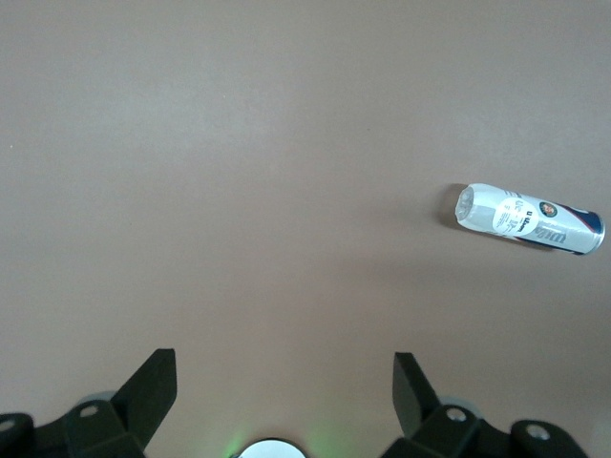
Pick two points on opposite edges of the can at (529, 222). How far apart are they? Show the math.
Real span ≈ 7.0 cm
Edges: (524, 241), (536, 198)
Span in pixels = √((536 − 524)² + (241 − 198)²) = 45 px
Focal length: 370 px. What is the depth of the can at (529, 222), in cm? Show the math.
Distance = focal length × real span / span in pixels = 370 × 7.0 / 45 = 57.6 cm
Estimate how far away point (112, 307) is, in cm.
67.6
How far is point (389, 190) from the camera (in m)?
0.632
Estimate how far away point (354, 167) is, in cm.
62.5
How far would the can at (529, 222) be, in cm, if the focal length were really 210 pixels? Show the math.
Distance = focal length × real span / span in pixels = 210 × 7.0 / 45 = 32.7 cm
